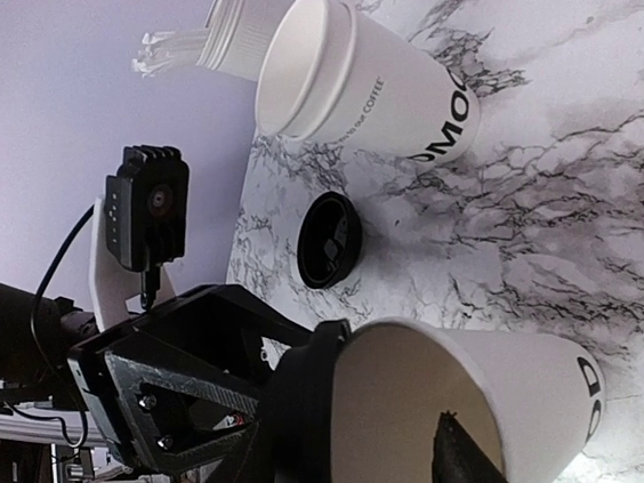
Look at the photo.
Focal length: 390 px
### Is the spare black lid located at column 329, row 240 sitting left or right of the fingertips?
Left.

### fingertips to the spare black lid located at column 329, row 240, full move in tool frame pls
Left by 1.7 cm; down by 7.8 cm; forward by 27.7 cm.

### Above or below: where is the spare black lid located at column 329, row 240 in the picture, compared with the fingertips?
Above.

